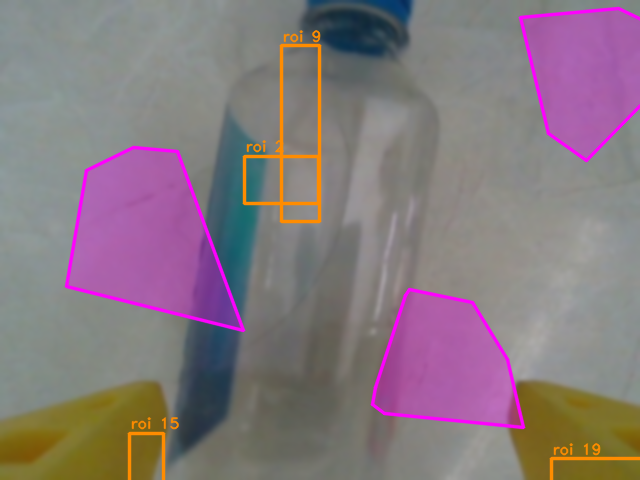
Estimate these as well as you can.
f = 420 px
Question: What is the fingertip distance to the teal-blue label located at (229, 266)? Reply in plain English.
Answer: From the fingertips, the distance to the teal-blue label located at (229, 266) comes to 0.039 m.

